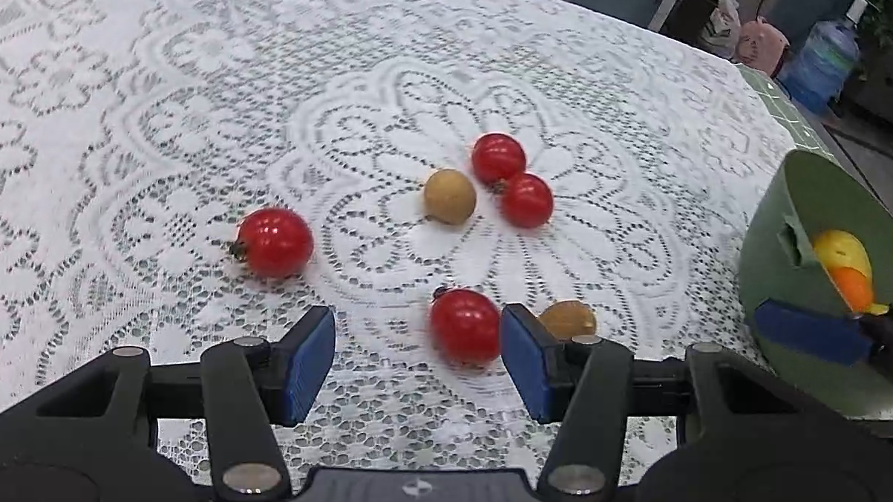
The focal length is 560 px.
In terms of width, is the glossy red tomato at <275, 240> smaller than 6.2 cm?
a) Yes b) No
a) Yes

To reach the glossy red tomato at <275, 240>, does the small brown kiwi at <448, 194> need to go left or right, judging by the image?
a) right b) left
b) left

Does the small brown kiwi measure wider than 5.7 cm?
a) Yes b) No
b) No

